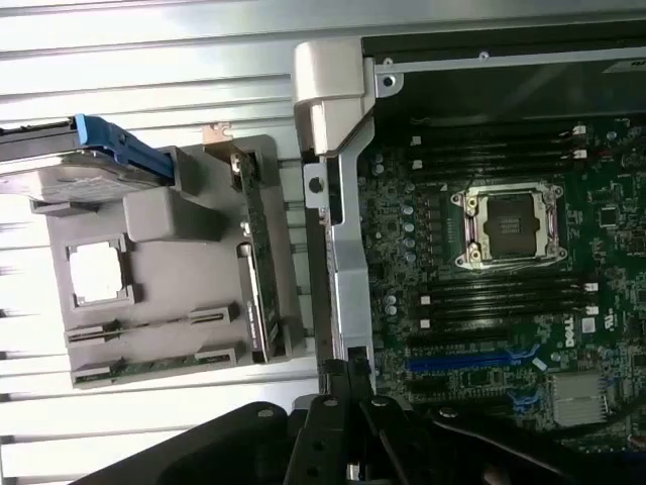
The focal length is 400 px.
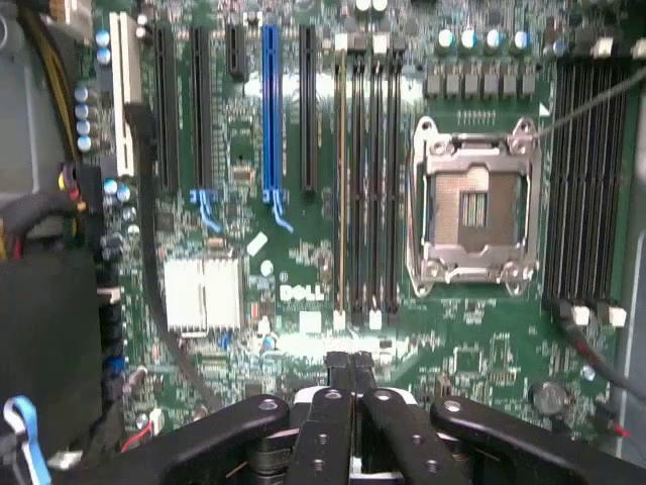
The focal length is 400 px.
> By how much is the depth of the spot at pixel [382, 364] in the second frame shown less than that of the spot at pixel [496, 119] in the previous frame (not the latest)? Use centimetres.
10.1 cm
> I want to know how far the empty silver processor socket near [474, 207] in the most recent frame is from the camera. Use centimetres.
about 23.2 cm
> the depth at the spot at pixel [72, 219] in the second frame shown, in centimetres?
about 20.6 cm
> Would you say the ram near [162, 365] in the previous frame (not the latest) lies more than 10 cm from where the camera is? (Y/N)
Y
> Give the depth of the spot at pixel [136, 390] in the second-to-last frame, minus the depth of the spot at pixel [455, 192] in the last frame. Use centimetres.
14.2 cm
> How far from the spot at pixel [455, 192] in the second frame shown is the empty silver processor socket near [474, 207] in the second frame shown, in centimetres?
about 1.5 cm
